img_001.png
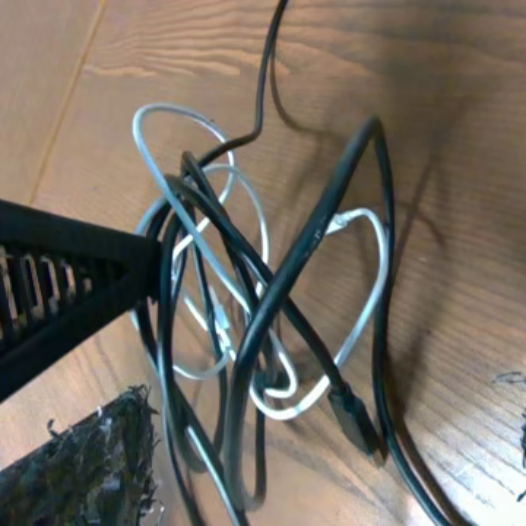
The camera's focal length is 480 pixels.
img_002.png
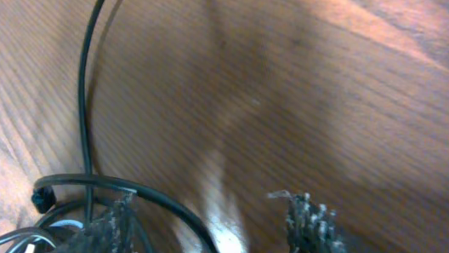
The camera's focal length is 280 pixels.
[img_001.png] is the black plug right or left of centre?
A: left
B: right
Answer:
B
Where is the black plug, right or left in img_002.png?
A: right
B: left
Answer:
B
